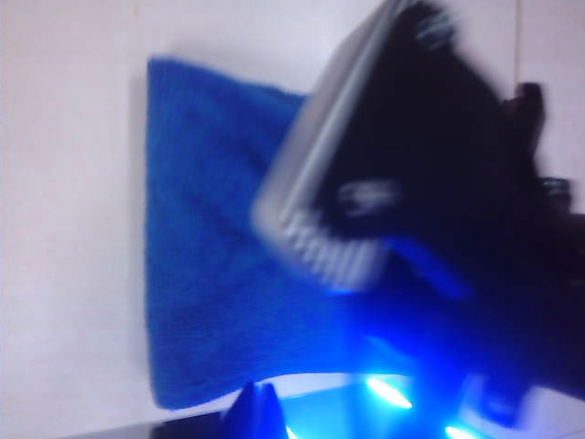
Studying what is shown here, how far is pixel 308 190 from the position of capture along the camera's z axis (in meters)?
0.087

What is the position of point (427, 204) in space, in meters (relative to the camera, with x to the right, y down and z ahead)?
(0.030, -0.003, 0.092)

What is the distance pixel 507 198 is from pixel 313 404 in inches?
6.94

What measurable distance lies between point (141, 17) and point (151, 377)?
6.55 inches

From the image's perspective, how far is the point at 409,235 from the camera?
9.2 cm

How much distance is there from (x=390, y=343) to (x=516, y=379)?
0.128ft

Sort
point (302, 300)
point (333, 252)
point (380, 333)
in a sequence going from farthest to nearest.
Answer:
point (302, 300) > point (380, 333) > point (333, 252)

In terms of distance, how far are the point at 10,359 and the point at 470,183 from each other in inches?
7.73

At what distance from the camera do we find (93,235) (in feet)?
0.621

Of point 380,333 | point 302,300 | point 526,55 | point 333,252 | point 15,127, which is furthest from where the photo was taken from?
point 526,55

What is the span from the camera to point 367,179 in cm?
8.8

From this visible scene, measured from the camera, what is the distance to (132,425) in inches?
7.94

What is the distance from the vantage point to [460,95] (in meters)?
0.097

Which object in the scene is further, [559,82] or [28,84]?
[559,82]

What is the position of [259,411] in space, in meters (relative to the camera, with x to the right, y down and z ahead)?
(-0.007, 0.042, 0.092)

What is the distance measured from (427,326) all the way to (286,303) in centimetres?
9.5

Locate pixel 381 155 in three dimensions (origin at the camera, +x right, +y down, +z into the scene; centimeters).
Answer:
(1.9, -1.4, 8.9)

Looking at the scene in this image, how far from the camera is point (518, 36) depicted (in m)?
0.261

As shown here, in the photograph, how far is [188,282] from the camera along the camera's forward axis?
202 mm

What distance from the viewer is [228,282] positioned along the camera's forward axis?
0.208 metres

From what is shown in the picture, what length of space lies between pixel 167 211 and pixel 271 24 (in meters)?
0.105

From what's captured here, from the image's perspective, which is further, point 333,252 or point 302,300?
point 302,300

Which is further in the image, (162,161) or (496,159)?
(162,161)
